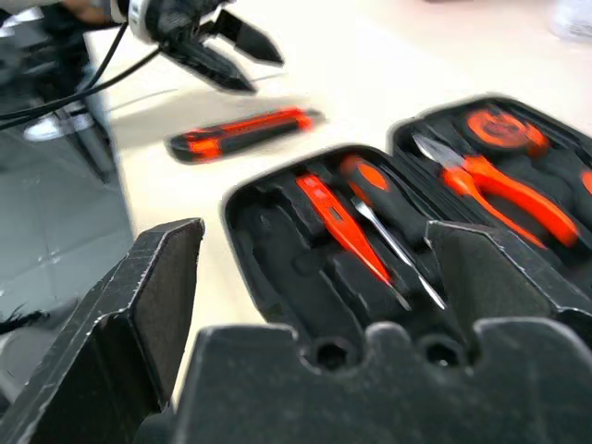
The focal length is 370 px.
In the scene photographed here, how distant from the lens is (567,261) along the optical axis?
226mm

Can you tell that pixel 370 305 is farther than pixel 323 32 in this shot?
No

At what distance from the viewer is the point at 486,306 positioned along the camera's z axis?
75 millimetres

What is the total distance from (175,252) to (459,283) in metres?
0.065

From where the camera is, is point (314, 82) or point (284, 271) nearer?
point (284, 271)

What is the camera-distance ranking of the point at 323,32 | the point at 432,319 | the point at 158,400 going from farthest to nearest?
the point at 323,32 > the point at 432,319 > the point at 158,400

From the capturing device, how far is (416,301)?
21.6 centimetres

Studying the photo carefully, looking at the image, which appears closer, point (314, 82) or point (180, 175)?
point (180, 175)

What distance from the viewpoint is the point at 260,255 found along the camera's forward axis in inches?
9.84

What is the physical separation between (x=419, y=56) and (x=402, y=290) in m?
0.340

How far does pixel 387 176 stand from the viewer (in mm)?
275

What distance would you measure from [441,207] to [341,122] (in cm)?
15.3

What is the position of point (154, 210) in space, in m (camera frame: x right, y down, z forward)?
(-0.113, -0.007, 0.299)

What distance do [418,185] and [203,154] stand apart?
0.186m

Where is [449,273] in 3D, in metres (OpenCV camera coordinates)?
(0.039, 0.014, 0.092)

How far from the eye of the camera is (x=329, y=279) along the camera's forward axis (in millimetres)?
237

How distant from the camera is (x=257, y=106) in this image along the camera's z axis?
0.390 m

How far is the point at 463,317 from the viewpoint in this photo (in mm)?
85

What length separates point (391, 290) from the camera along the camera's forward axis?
0.713 ft

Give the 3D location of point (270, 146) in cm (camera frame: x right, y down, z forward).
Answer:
(-2.1, -6.8, 34.6)

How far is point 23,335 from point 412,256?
0.378 m

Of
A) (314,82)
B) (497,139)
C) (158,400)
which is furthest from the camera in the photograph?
(314,82)

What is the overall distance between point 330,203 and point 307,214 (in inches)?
0.74
